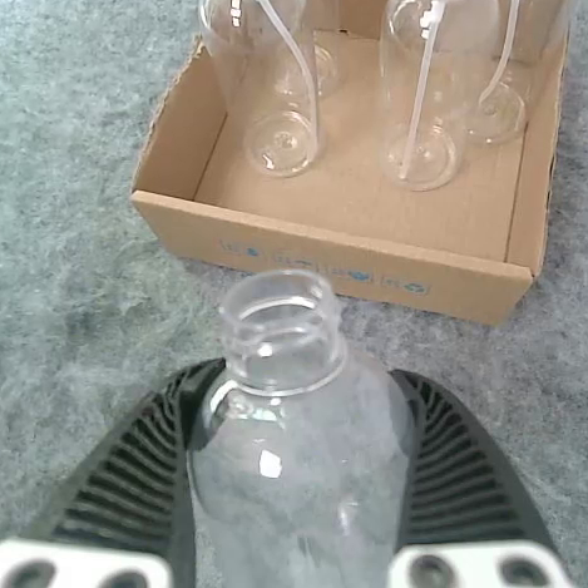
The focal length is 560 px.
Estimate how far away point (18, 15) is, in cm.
35.3
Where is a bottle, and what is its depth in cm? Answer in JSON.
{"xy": [302, 431], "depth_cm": 11.2}
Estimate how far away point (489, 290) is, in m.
0.216
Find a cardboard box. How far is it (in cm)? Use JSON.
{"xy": [446, 233], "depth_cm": 27.0}
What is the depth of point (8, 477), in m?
0.241
